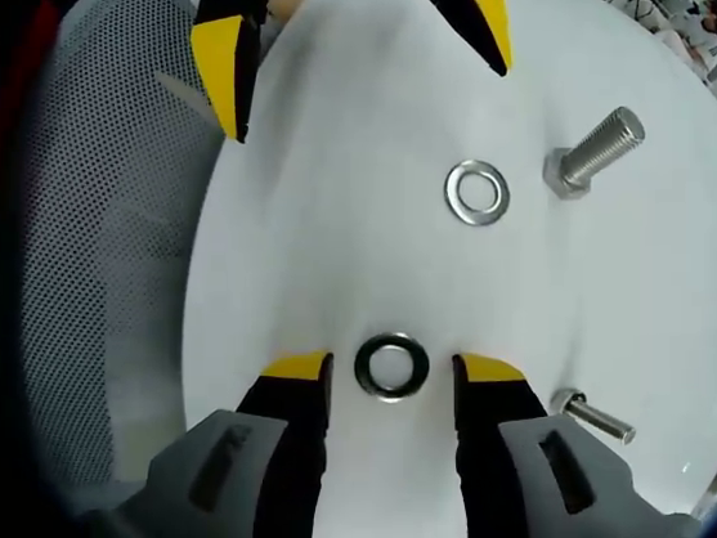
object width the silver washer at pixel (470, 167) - 3.5 centimetres
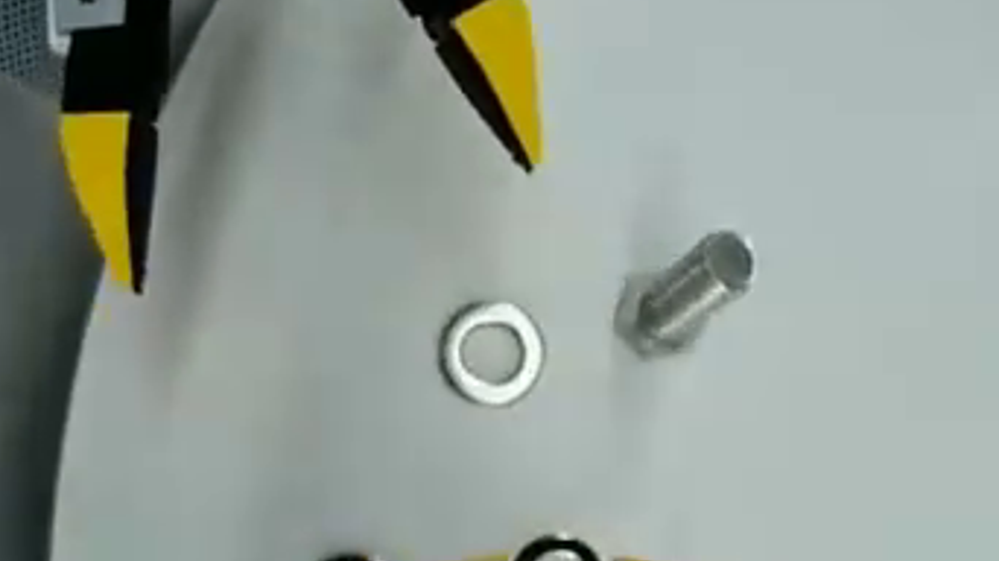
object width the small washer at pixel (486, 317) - 3.4 centimetres
